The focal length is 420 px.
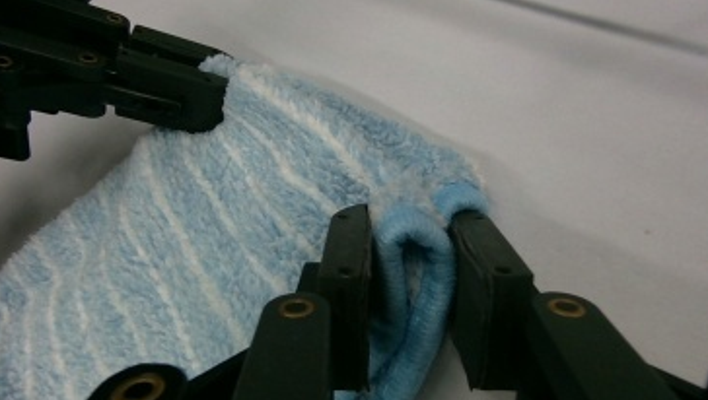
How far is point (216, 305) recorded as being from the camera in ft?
0.345

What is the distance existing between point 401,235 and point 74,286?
11.7cm

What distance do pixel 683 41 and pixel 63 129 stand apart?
0.288m

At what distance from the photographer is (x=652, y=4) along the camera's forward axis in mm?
123

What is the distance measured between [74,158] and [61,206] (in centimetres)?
3.0

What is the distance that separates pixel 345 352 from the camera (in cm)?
7.1

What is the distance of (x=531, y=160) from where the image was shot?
0.117 meters

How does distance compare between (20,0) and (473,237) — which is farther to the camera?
(20,0)

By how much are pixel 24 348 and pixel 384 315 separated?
0.115 meters

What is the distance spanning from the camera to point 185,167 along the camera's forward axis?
15.3cm

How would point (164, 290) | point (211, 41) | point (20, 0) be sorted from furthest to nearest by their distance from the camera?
point (211, 41), point (20, 0), point (164, 290)

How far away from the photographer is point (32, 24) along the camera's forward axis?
0.488 ft

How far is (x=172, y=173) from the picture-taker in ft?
0.505

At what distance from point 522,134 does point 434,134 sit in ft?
0.088

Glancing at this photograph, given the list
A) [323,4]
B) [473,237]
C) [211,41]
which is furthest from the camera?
[211,41]

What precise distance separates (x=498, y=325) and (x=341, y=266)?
28 millimetres

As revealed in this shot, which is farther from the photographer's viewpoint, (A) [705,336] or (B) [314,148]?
(B) [314,148]

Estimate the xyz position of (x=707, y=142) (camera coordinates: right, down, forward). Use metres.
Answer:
(0.087, -0.014, 0.100)

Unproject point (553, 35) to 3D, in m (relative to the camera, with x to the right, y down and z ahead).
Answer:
(0.064, -0.052, 0.133)

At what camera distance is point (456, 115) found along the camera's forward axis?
13.5 centimetres

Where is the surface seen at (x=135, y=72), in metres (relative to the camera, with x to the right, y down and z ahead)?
(-0.073, -0.043, 0.145)

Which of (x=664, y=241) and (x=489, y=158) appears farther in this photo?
(x=489, y=158)

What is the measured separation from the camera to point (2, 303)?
15.5 cm
